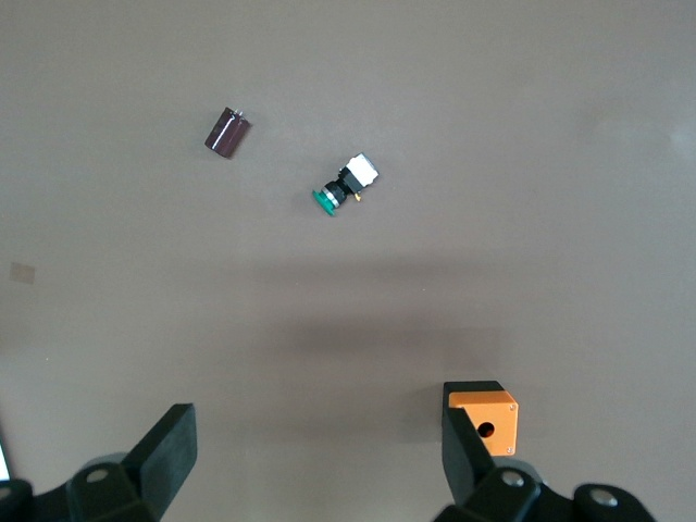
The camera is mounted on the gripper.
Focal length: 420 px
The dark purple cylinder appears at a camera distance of 48.7 centimetres.
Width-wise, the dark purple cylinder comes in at 3.3 centimetres.
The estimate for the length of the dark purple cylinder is 5.4 centimetres.
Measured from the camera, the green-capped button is 50.3 centimetres away.
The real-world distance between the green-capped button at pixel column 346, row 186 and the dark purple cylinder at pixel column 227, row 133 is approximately 15.0 centimetres.
